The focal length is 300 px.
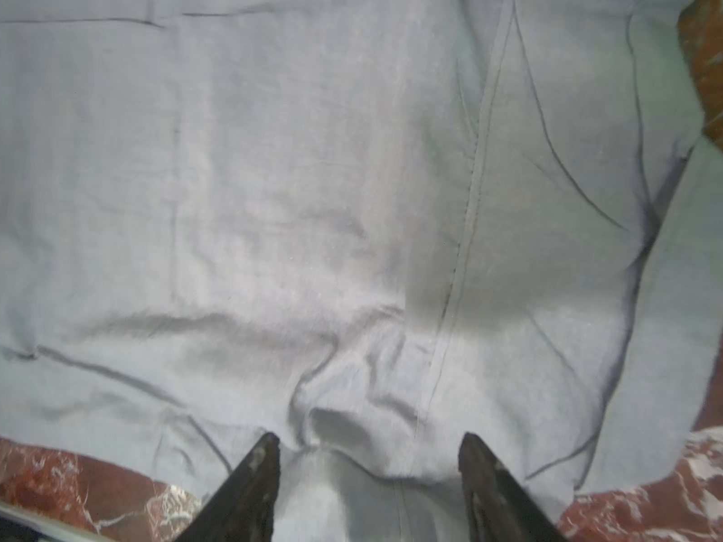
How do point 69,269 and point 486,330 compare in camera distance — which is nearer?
point 486,330

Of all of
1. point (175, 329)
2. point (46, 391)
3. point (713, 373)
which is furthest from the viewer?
point (46, 391)

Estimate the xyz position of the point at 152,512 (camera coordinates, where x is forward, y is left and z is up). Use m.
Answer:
(0.258, 0.176, -0.191)

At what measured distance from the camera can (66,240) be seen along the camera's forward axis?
240 millimetres

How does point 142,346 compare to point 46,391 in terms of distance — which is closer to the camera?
point 142,346

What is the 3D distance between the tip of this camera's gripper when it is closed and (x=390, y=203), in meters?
0.122

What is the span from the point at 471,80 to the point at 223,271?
0.596ft

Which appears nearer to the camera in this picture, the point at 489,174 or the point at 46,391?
the point at 489,174

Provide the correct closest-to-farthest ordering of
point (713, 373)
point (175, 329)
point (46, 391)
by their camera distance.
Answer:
point (713, 373), point (175, 329), point (46, 391)

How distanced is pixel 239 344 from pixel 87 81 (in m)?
0.202

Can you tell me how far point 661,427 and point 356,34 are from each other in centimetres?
25.6

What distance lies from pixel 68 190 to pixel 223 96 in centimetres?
14.7

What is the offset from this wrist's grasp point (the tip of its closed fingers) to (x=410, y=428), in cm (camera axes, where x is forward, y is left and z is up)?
(9.5, -3.1, -4.1)

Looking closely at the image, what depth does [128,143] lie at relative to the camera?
0.213 m

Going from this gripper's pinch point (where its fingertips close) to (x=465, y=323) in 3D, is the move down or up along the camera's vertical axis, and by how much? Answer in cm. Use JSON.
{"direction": "up", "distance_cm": 2.2}

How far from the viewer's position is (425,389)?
18.4cm

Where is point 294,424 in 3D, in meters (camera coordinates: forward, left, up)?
(0.209, 0.045, -0.099)

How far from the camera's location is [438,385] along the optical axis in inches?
7.17

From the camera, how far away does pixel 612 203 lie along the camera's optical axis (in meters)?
0.151

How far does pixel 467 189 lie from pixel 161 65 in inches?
8.18

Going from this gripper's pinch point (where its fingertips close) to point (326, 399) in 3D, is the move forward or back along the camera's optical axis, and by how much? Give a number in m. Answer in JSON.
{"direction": "forward", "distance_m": 0.105}

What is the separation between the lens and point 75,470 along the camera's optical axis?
0.275 metres

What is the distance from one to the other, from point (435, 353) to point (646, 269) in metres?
0.114

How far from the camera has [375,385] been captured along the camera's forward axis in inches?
7.50

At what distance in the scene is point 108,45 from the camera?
0.689ft

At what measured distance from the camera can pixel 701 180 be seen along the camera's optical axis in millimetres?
142

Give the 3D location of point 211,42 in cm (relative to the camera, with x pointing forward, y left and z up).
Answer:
(18.9, 9.1, 13.1)
